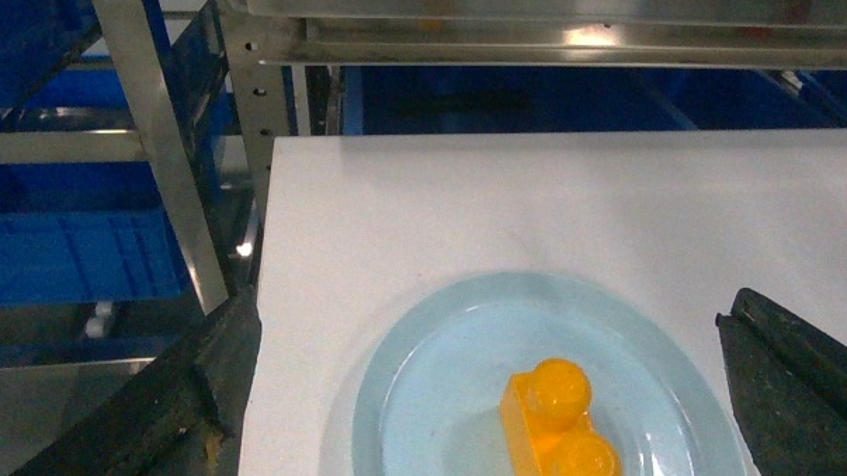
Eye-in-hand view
[request] Which way must the orange-yellow block at [569, 472] move to reach the pale blue plate at [429, 441], left or right?
[reply] Left.
[request] Can you tell me whether the gripper should move up or down in the image to get closer to the pale blue plate at [429, 441]?
[reply] Down.
[request] Is the gripper's fingertip position past the orange-yellow block at [569, 472] after moving 10 cm forward?
[reply] Yes.
